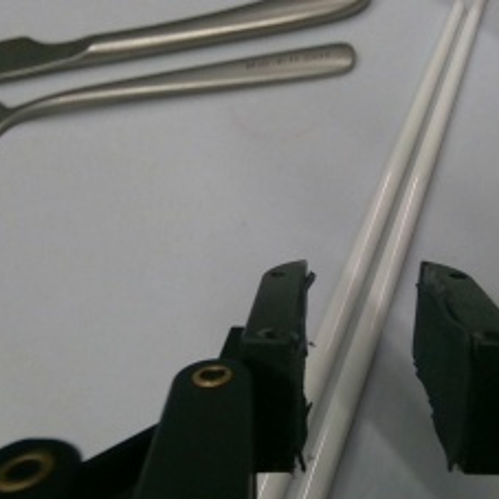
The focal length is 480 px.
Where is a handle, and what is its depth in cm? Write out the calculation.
Position in the image: (322, 60)
Opposite edges: (16, 108), (355, 56)
Size in pixels = √((355 − 16)² + (108 − 56)²) = 343 px
True size ≈ 12.6 cm
Distance from the camera = focal length × true size ÷ size in pixels = 480 × 12.6 ÷ 343 = 17.6 cm
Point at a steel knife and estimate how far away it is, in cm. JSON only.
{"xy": [12, 60], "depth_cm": 18.8}
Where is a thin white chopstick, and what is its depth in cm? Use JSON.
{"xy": [350, 379], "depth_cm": 12.6}
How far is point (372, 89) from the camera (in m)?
0.16
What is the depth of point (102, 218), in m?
0.16
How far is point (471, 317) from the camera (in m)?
0.08
